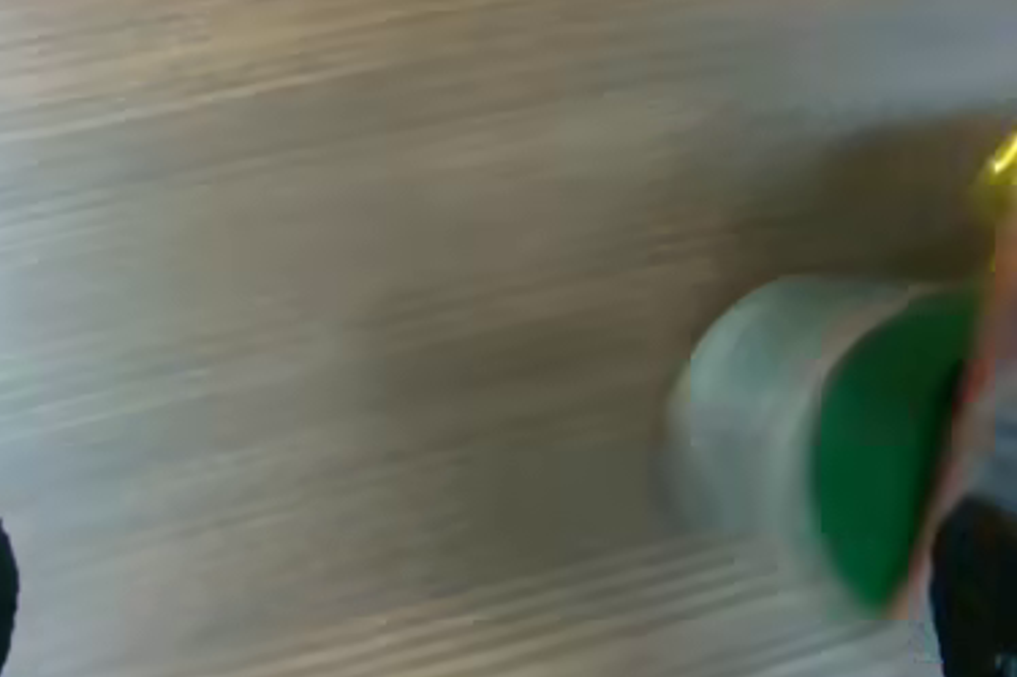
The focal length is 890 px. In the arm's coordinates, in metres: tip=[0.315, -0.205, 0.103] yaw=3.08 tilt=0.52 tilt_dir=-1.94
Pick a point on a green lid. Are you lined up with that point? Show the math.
Green lid: pixel (882, 433)
Where the gripper would land: (385, 400)
Error right in the picture ≈ 0.075 m
Error up in the picture ≈ 0.005 m (measured parallel to the ground, though from here the point appears below the landing spot)
Picture right, in the arm's axes = (cos(yaw), sin(yaw)) = (cos(3.08), sin(3.08)) = (-0.998, 0.062)
Picture up, in the arm's axes = (-sin(yaw), cos(yaw)) = (-0.062, -0.998)
Move = error right * picture right + error up * picture up = 0.075 * (-0.998, 0.062) + 0.005 * (-0.062, -0.998) = (-0.075, 0.000) m
New position = tip + move = (0.315, -0.205) + (-0.075, 0.000) = (0.240, -0.205) m
Length of the move = sqrt((-0.075)^2 + 0.000^2) = 0.075 m
Lined up (within 0.02 m)? 0.075 >= 0.02, so no
